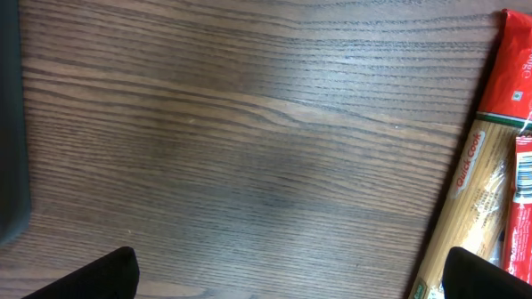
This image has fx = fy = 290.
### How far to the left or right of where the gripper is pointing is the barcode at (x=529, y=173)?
right by 148 millimeters

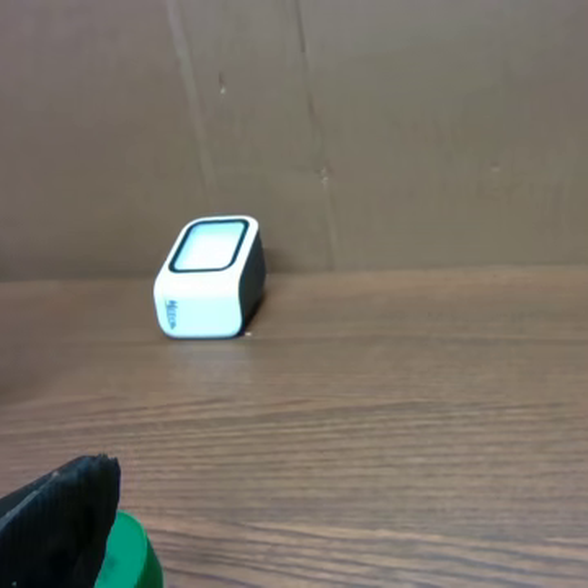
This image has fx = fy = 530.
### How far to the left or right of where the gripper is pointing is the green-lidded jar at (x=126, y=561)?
left by 95 millimeters

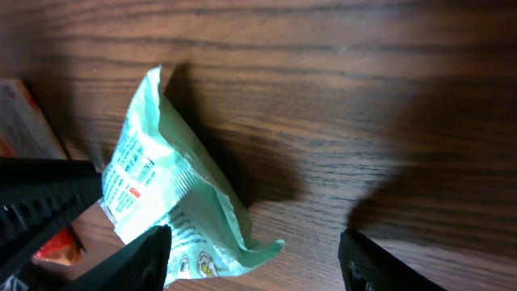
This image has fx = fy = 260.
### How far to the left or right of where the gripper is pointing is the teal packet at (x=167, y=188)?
left by 34 millimeters

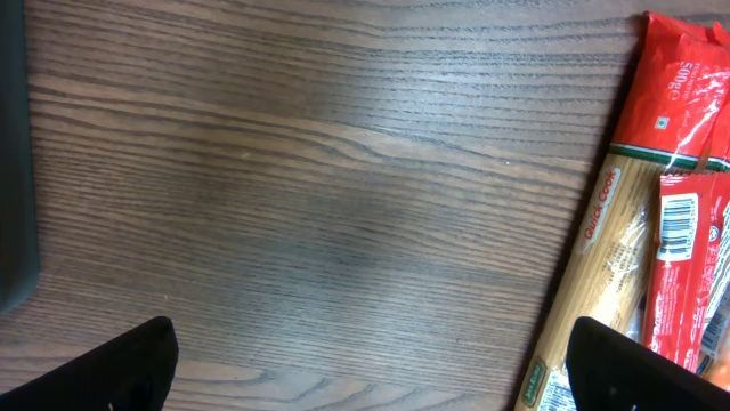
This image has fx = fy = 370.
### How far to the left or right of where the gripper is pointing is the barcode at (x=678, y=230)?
right by 149 millimeters

